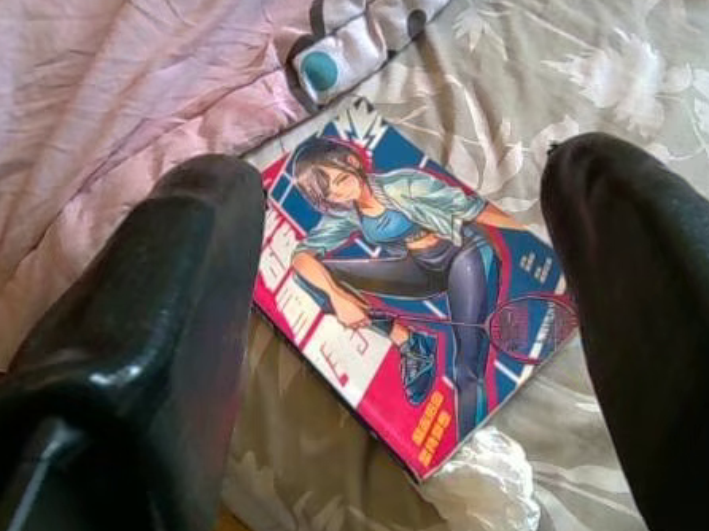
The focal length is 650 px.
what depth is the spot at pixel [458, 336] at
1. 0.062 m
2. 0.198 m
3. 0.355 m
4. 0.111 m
3
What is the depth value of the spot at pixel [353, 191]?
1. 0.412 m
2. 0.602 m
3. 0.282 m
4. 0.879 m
1
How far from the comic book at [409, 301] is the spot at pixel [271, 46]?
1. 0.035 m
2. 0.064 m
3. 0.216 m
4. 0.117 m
3
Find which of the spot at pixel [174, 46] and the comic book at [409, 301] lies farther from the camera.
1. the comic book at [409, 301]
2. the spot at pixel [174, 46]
2
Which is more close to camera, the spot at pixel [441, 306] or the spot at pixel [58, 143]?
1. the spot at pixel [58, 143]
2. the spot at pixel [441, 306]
2
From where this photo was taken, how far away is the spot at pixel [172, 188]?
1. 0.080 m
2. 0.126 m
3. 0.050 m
1
